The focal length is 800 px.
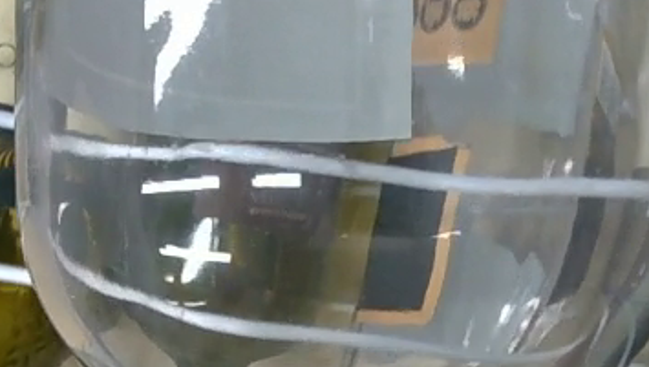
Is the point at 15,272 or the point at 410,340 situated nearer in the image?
the point at 410,340

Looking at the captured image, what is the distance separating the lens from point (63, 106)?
100 mm

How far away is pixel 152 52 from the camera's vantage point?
0.09 metres

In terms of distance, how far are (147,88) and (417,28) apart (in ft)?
0.10

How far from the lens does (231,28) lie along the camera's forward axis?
0.09m

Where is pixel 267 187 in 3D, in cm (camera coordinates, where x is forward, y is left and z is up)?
(8.9, 0.6, -0.1)

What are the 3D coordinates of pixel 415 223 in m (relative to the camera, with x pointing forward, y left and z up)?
(0.088, -0.010, -0.005)

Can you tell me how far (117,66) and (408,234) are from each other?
3.9cm

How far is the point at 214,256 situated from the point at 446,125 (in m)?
0.03

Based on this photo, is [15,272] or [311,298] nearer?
[311,298]

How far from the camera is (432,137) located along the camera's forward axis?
89mm

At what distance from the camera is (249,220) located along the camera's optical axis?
89 millimetres

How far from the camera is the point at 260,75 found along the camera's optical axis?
0.09 meters

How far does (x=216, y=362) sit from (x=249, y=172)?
23 millimetres

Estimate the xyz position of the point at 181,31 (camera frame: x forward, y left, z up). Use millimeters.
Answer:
(91, 16, 17)

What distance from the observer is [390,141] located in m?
0.09

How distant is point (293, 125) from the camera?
8.8 cm

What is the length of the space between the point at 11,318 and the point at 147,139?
0.653 ft

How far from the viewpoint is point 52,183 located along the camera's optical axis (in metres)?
0.10

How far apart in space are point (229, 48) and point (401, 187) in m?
0.02
